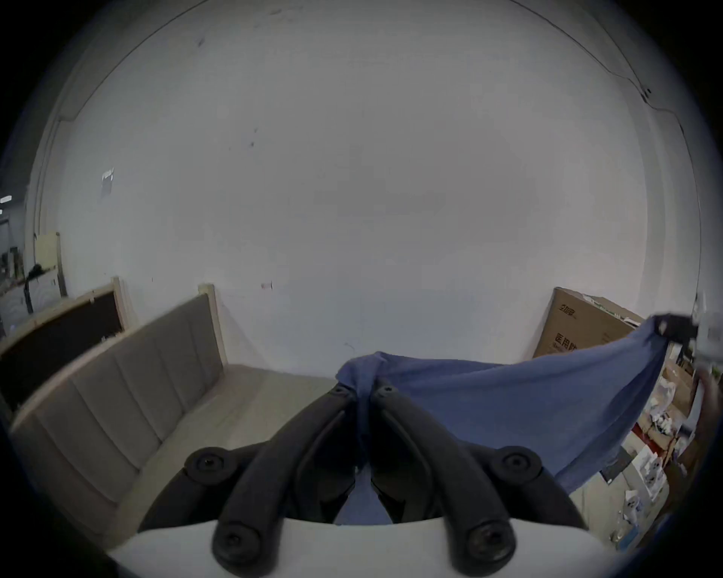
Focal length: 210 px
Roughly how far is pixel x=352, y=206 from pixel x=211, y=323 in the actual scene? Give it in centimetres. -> Approximately 73.2 centimetres.
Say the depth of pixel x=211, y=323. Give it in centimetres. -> 74.3 centimetres.
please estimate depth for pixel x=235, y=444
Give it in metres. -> 0.463 metres.
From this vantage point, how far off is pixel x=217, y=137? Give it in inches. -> About 23.1 inches from the camera.
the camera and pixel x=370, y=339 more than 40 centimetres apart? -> Yes
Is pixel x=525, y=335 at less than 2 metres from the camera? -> Yes
